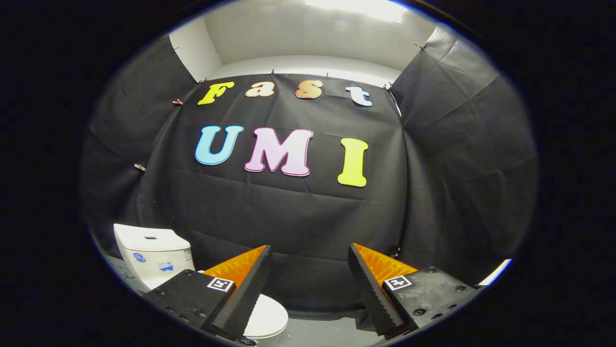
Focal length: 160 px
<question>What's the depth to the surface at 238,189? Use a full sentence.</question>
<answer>The range from the camera to the surface at 238,189 is 31.7 in.</answer>
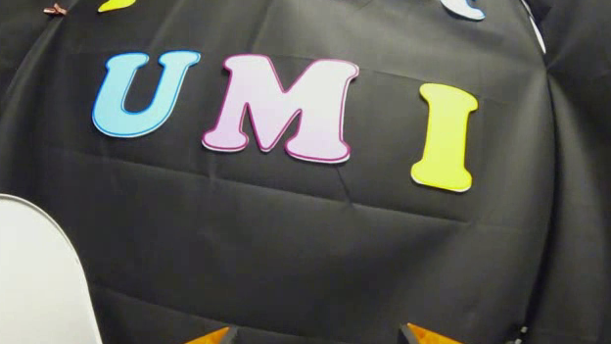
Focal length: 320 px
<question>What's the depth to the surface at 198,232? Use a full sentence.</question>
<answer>The range from the camera to the surface at 198,232 is 28.3 in.</answer>
